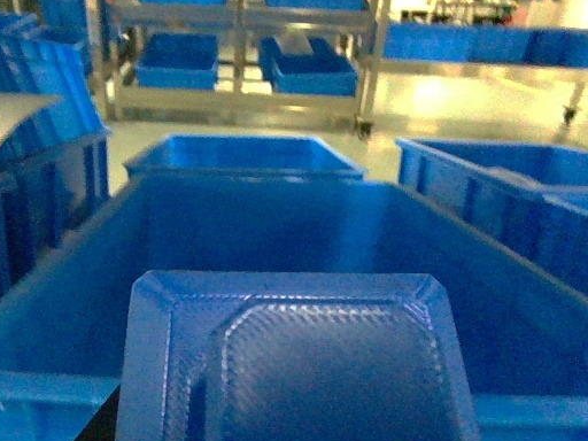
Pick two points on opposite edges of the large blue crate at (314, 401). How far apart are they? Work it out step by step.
Physical size ~ 4.8 cm
Opposite edges: (120, 401), (471, 401)
Size in pixels = 471 - 120 = 351 px
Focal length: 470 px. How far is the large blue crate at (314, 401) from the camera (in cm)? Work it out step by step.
Depth = focal length * physical size / size in pixels = 470 * 4.8 / 351 = 6.4 cm
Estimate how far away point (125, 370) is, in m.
0.064
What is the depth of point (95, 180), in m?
0.838
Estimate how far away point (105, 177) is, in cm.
86.5
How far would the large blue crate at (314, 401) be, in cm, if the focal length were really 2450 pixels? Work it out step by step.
Depth = focal length * physical size / size in pixels = 2450 * 4.8 / 351 = 33.5 cm
